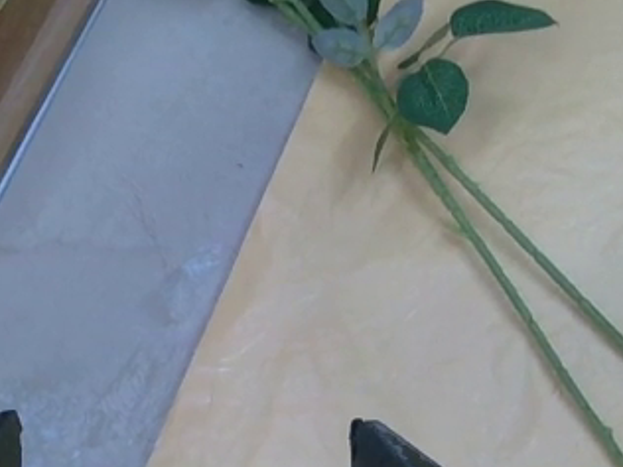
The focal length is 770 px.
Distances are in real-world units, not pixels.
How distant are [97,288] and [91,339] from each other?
0.029m

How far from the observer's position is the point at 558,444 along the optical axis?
376 millimetres

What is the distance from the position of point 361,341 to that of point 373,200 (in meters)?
0.075

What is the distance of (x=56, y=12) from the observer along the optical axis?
446mm

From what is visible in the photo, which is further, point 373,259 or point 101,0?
point 101,0

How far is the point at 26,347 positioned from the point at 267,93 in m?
0.194

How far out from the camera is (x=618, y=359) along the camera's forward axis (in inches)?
15.20

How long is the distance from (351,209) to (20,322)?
191 mm

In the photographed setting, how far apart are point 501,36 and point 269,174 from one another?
145 mm

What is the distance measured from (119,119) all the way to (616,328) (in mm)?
286

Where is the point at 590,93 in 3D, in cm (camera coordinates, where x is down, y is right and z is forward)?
(-7.2, 14.4, 42.6)

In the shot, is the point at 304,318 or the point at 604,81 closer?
the point at 304,318

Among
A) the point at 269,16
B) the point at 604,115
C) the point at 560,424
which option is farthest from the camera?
the point at 269,16

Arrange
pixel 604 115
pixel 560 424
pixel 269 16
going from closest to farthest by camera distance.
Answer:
pixel 560 424 < pixel 604 115 < pixel 269 16

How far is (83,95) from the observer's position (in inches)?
17.49

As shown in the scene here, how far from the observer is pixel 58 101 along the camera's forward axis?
0.444 meters

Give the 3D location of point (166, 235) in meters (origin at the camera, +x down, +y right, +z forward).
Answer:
(0.001, -0.080, 0.419)

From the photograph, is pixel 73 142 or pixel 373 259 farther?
pixel 73 142

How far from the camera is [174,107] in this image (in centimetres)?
43.9

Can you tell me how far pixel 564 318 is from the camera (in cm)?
39.2

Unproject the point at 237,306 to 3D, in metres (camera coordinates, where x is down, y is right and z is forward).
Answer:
(0.038, -0.039, 0.401)

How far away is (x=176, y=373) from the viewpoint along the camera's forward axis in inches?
15.68

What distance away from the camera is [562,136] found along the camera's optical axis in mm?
420
